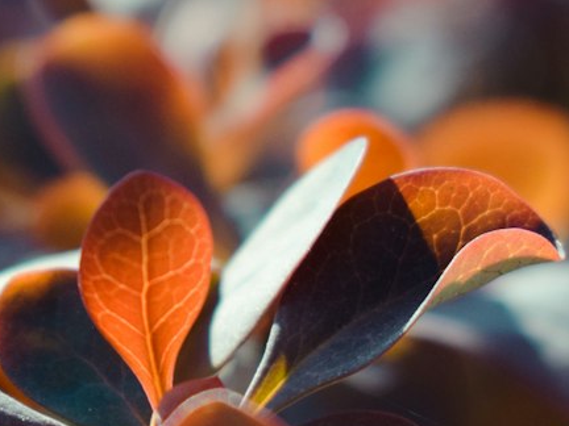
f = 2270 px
- From where this photo was taken, how far away is the orange leaf at 146,274?
Options: 3.5 inches | 5.4 inches
- 5.4 inches
- From where this photo was taken, how far away is the spot at 390,213?
Options: 8.5 inches | 5.4 inches
- 5.4 inches
- From where this photo was taken, how far away is the rosette of leaves at 141,388?
Options: 1.5 inches | 2.9 inches | 0.8 inches | 5.6 inches
- 5.6 inches
- From where this photo was taken, how far away is the spot at 66,105?
Options: 11.6 inches | 6.5 inches
- 6.5 inches
- From where this photo was taken, how far away is the spot at 340,267?
Options: 5.4 inches | 3.1 inches
- 5.4 inches
- From where this photo was taken, how far away is the spot at 348,245?
Options: 0.8 inches | 2.9 inches | 5.5 inches | 1.5 inches
- 5.5 inches
- Measure how far the orange leaf at 146,274 and the rosette of leaves at 141,388 are from each other.
- 0.4 inches.
- Estimate, in the real 3D scene, the distance from the spot at 340,267 to the spot at 66,105.
Options: 2.7 inches | 1.3 inches
- 1.3 inches
